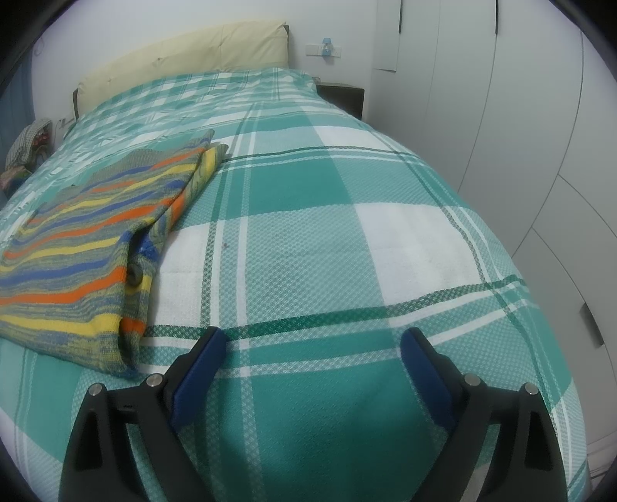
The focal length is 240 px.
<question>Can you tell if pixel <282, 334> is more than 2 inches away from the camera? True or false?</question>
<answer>true</answer>
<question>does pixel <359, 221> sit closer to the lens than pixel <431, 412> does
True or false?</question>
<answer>false</answer>
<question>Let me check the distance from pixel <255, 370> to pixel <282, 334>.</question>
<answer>around 0.8 inches</answer>
